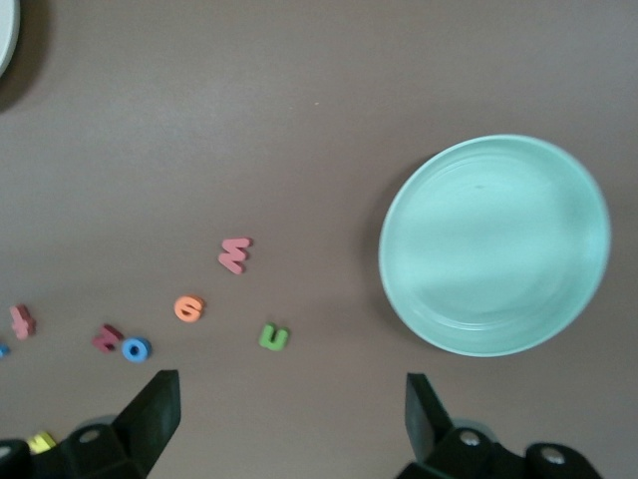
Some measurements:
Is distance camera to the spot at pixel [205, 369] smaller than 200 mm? no
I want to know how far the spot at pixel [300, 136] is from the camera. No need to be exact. 345 mm
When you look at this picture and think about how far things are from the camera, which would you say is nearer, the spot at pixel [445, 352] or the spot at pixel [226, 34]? the spot at pixel [226, 34]
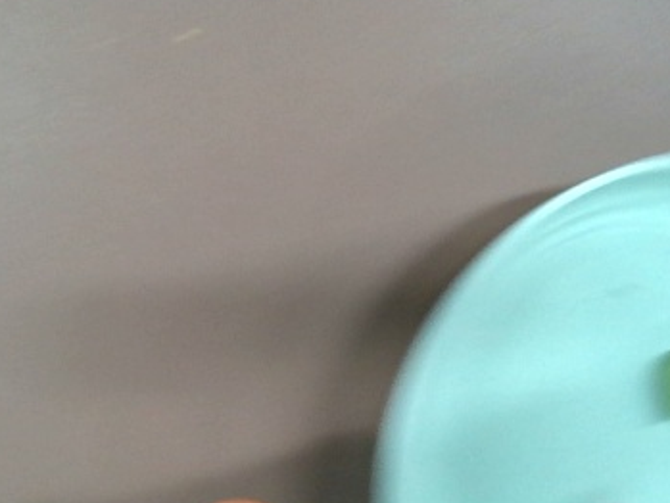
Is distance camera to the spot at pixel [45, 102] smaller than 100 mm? no
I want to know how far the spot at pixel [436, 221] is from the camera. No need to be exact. 238 mm
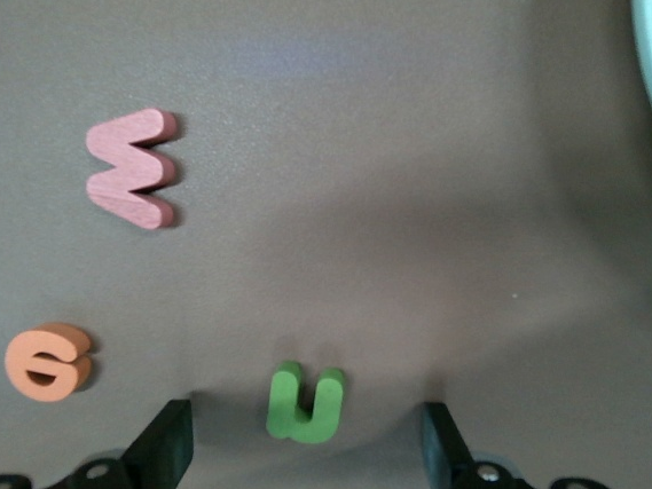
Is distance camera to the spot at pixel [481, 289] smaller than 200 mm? yes
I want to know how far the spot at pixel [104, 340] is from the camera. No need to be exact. 152 mm
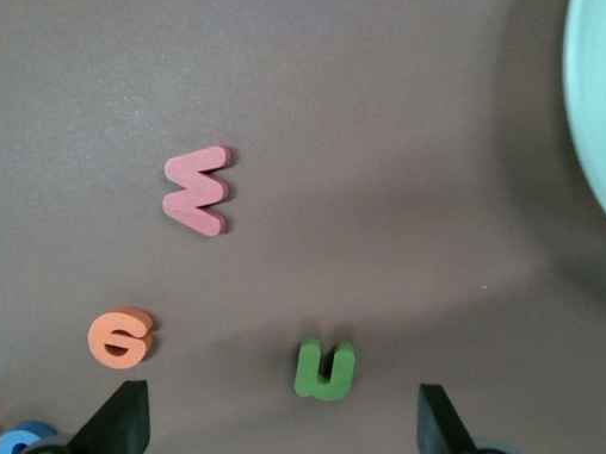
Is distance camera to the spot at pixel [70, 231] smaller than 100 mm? no
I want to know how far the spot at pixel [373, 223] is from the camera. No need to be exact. 187 mm
